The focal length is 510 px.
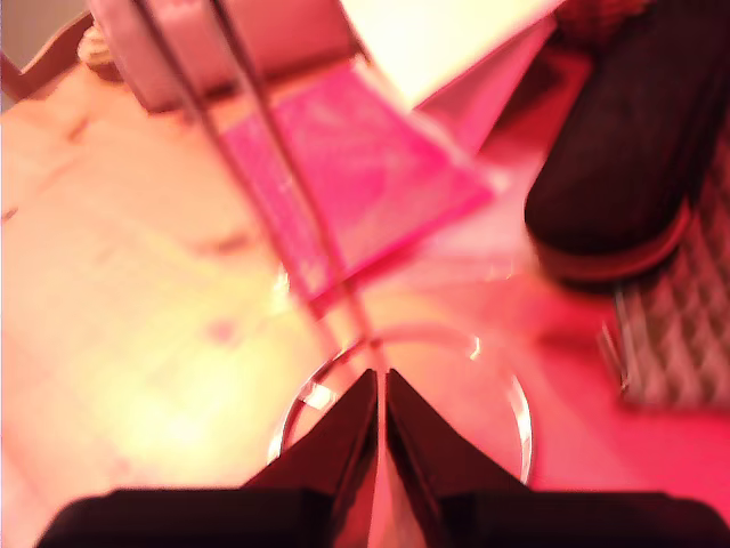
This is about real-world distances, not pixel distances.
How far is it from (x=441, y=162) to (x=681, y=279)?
18.8 centimetres

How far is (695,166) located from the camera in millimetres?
268

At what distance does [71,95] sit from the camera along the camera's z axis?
675 mm

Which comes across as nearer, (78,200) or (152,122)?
(78,200)

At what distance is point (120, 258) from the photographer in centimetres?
42.9

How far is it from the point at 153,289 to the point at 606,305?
0.32 meters

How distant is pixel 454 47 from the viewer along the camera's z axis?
36.4 cm

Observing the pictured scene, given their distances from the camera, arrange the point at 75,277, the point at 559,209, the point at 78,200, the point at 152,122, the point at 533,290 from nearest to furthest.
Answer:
the point at 559,209 < the point at 533,290 < the point at 75,277 < the point at 78,200 < the point at 152,122

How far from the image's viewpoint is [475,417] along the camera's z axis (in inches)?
10.59

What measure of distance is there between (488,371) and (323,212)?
181 millimetres

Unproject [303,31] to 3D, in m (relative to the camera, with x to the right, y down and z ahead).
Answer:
(-0.070, -0.248, 0.525)

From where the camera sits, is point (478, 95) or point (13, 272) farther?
point (13, 272)

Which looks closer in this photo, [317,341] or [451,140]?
[317,341]

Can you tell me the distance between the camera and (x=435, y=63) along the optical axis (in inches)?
14.45

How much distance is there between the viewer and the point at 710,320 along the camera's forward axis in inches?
9.80

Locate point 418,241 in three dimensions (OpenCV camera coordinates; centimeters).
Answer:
(3.1, -2.4, 35.3)

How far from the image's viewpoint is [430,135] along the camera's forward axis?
1.375ft

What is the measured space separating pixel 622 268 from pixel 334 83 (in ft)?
1.16

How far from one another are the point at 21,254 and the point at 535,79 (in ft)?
1.57

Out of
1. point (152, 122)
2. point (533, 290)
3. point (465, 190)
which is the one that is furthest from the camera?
point (152, 122)

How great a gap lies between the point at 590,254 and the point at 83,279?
38.3cm

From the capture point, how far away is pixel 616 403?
255 mm

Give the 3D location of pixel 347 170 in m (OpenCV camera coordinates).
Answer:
(-0.021, -0.086, 0.420)
